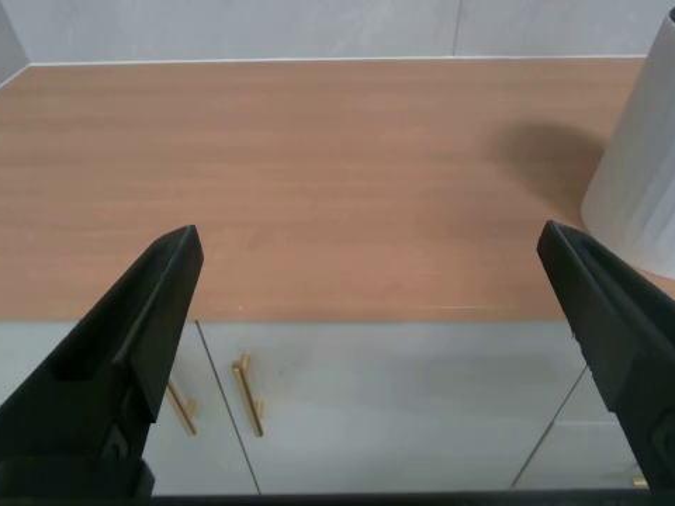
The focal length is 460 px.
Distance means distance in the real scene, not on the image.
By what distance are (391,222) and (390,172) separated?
99 millimetres

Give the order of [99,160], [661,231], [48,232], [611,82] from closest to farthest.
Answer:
[661,231]
[48,232]
[99,160]
[611,82]

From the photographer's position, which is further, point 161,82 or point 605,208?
point 161,82

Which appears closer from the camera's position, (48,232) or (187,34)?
(48,232)

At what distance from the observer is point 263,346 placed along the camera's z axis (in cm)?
41.7

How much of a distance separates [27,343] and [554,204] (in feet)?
1.79

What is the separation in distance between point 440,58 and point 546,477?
2.429 ft

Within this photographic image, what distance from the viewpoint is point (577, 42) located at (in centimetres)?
81.5

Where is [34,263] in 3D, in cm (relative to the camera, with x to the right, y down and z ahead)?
(-30.0, 1.0, 44.8)

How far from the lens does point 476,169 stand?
0.55 metres

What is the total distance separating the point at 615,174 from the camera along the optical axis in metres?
0.40

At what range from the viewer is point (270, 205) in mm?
507

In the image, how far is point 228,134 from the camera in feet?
2.07

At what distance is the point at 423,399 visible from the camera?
501 millimetres

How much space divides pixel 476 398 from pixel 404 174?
0.883 ft

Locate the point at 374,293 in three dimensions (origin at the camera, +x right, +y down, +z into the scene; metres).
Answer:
(0.033, 0.036, 0.408)

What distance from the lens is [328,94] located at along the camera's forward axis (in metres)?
0.72

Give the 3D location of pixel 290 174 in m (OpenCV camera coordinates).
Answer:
(-0.057, -0.094, 0.552)

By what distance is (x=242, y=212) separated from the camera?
49.8cm

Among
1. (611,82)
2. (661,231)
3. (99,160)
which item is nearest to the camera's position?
(661,231)

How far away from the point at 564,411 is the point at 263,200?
0.43 metres

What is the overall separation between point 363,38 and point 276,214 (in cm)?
48.2
